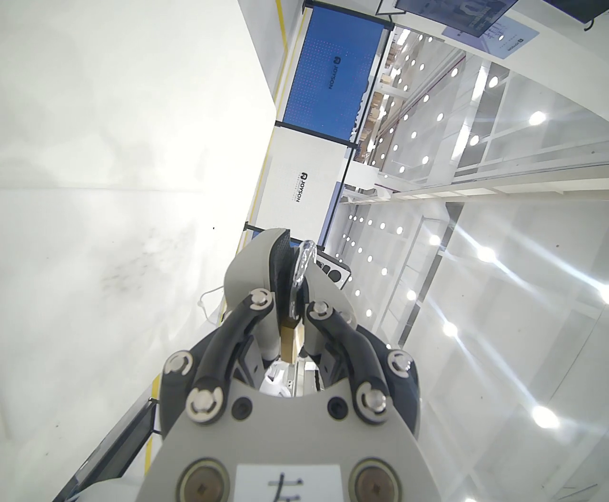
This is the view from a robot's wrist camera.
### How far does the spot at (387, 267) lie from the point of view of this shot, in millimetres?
8037 millimetres

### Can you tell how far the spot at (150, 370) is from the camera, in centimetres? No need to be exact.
36 centimetres

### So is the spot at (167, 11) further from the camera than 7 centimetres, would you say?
yes

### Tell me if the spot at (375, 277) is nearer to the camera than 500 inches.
yes

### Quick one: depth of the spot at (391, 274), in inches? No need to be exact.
307 inches

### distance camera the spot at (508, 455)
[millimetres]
4229 millimetres

